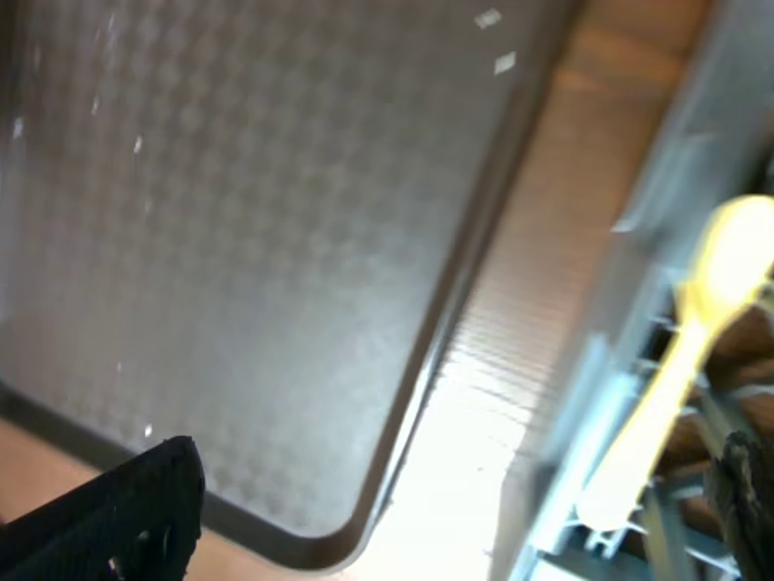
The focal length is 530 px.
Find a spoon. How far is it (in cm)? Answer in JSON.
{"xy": [750, 223], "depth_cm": 19.2}
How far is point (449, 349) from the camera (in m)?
0.265
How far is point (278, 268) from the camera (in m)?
0.275
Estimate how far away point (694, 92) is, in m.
0.175
